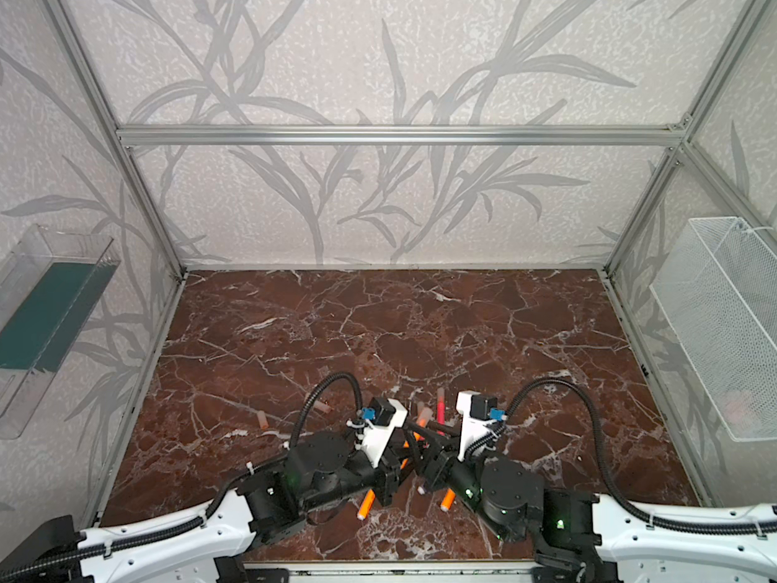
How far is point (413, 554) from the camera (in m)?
0.794
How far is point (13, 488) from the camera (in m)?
0.723
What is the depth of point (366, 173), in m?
1.064
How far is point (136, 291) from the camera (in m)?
1.092
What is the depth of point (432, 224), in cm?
118.1
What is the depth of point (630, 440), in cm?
93.4
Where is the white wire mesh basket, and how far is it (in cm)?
(757, 372), 78.5 cm
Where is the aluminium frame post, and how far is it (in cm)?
(70, 31), 80.0 cm
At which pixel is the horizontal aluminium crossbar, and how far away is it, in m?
(123, 134), 0.954 m
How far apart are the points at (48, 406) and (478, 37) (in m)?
1.019
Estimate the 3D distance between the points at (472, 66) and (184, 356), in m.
0.880
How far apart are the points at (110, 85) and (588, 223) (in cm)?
113.1
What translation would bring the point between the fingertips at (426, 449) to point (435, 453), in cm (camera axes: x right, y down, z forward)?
0.2, -2.0, -8.3
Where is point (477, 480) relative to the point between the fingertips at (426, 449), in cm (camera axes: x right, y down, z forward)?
5.4, 0.7, -10.8
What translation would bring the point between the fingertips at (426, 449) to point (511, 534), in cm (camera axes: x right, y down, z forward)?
8.8, 5.9, -14.8
